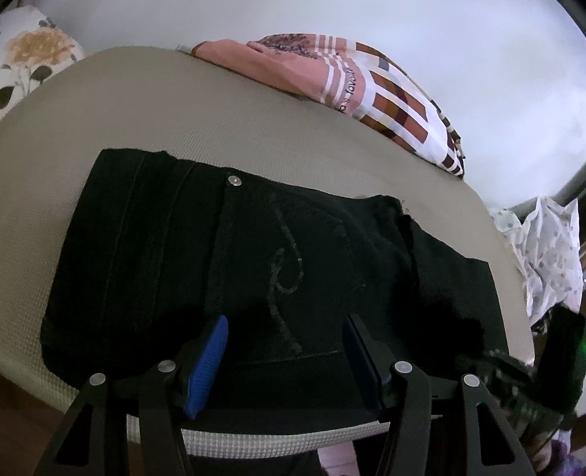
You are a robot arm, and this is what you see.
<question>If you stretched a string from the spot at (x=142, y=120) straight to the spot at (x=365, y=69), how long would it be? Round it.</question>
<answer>44 cm</answer>
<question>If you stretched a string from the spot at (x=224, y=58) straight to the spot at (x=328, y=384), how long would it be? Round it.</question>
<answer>53 cm</answer>
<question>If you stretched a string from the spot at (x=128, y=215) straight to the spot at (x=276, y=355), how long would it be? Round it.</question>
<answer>13 cm</answer>
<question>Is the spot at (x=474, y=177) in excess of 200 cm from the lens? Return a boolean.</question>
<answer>false</answer>
